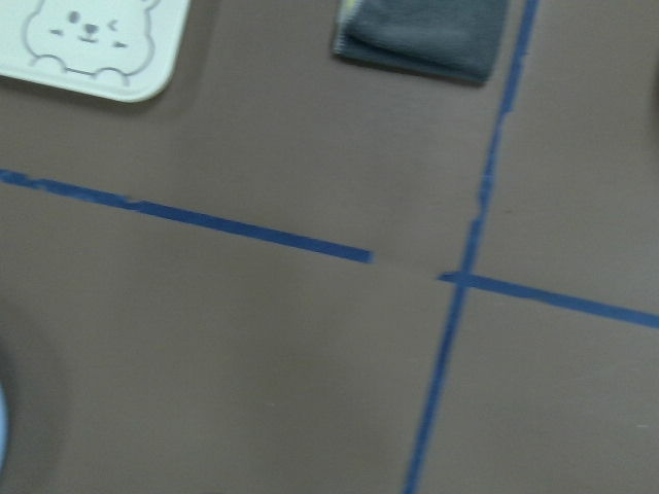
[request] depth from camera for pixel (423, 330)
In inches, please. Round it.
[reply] It's about 14 inches away.
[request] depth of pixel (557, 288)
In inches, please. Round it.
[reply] Maybe 14 inches.
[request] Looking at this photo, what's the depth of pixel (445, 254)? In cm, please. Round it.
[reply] 37 centimetres.
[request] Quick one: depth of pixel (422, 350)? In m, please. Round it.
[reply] Roughly 0.36 metres.
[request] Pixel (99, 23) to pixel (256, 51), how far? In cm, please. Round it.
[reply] My estimate is 12 centimetres.
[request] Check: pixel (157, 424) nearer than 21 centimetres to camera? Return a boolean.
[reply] False
